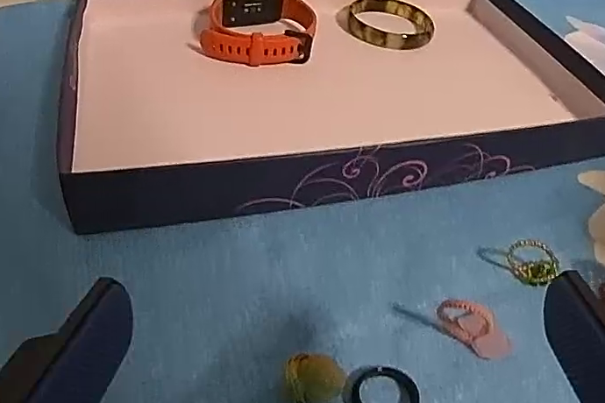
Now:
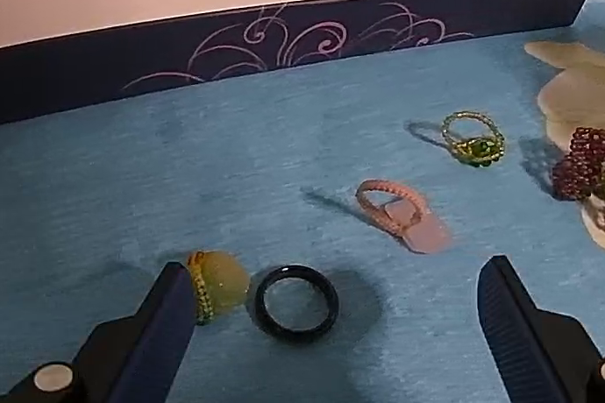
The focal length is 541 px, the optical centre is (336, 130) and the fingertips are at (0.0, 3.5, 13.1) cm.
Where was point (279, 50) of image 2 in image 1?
[370, 183]
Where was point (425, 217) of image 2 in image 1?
[492, 329]
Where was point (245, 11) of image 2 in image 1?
[345, 151]
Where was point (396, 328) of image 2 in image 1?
out of view
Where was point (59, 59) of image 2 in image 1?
[183, 181]
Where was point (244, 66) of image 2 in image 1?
[339, 195]
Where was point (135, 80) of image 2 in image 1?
[246, 203]
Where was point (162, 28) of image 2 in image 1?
[274, 162]
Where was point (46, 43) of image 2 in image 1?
[177, 171]
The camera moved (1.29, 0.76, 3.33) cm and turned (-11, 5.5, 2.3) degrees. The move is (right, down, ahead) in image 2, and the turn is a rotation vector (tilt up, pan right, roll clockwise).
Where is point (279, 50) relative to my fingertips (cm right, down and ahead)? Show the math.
Match in image 1: (370, 183)
Lens distortion: small
With the camera's turn undone = (370, 183) rotated by (11, -5.5, -2.3) degrees = (318, 78)
Parallax in x = 318 − 279 = 39 px
Pixels from centre = 318 − 336 = -18 px
Depth = (focal length × move right − pixels from centre × move ahead) / parallax = (541 × 1.29 − (-18) × 3.33) / 39 = (697.89 − (-59.94)) / 39 = 757.83 / 39 = 19.4 cm
Right of the camera = (x − centre x) × depth / focal length = (279 − 336) × 19.4 / 541 = -2.0 cm
Down from the camera = (y − centre y) × depth / focal length = (50 − 130) × 19.4 / 541 = -2.9 cm
Offset = (right, down, depth) − fingertips = (-2.0, -2.9, 19.4) − (0.0, 3.5, 13.1) = (-2.0, -6.4, 6.3) cm
Would closing now pinch that exact spot? no
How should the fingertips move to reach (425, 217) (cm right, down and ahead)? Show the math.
Match in image 1: (492, 329)
Lens distortion: too large to triangulate
Depth ≈ 16.8 cm
Right of the camera = (x − centre x) × depth / focal length = (425 − 336) × 16.8 / 541 = 2.8 cm
Down from the camera = (y − centre y) × depth / focal length = (217 − 130) × 16.8 / 541 = 2.7 cm
Offset = (right, down, depth) − fingertips = (2.8, 2.7, 16.8) − (0.0, 3.5, 13.1) = (2.8, -0.8, 3.7) cm
Would closing now pinch that exact spot? no
